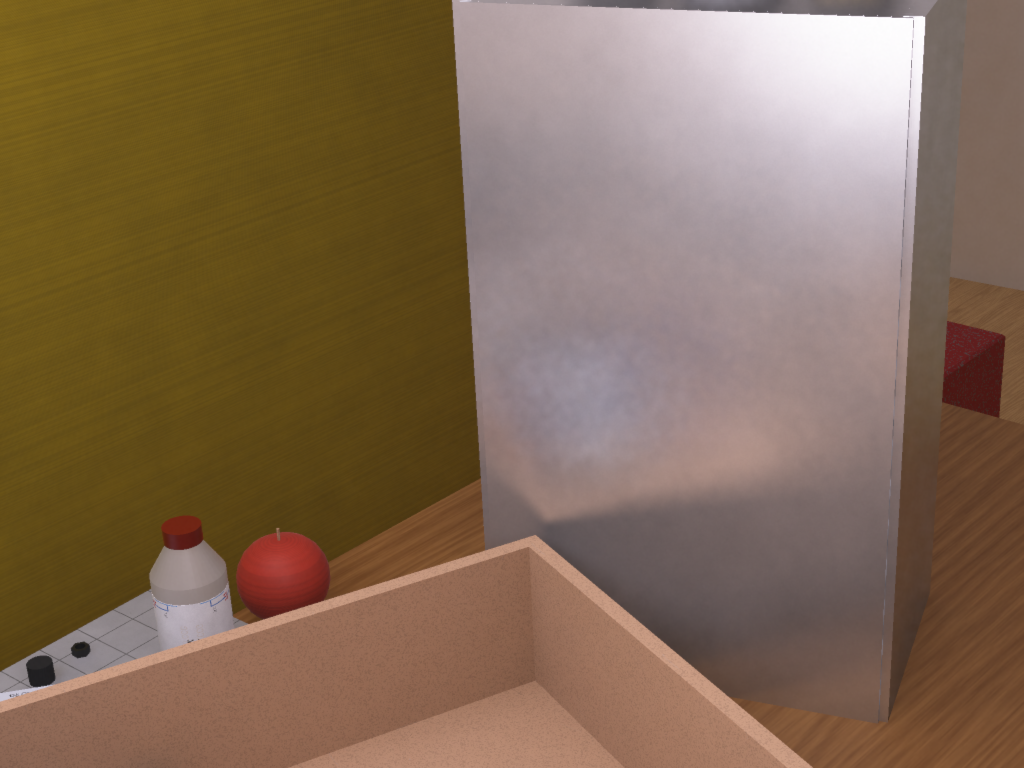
Which lies at a shorter distance from the camera: the cap at (40, 671) or point (945, 446)?
A) the cap at (40, 671)
B) point (945, 446)
A
So how far away from us is the nut at (80, 649) in this picture?
A) 13.3ft
B) 4.5ft
C) 7.7ft
D) 23.0ft
B
Determine whether point (803, 604) is located at a distance greater than 9ft from the camera.
A) No
B) Yes
A
depth from camera for point (526, 523)
A) 4.2ft
B) 11.8ft
C) 7.1ft
A
